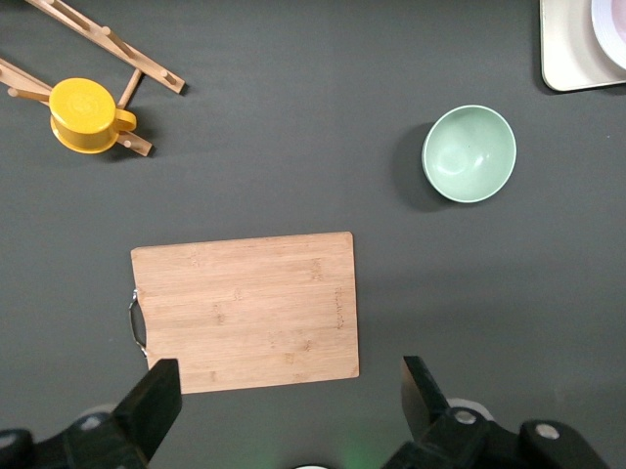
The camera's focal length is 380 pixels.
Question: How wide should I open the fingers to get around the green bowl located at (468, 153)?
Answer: 13.2 cm

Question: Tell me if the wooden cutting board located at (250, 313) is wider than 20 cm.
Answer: yes

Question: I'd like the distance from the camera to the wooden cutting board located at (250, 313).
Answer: 58.6 cm

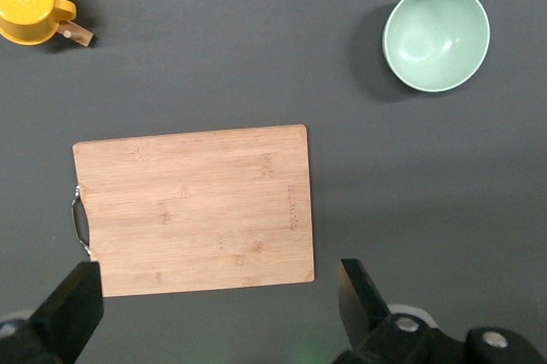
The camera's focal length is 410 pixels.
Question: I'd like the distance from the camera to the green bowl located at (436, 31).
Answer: 55.1 cm

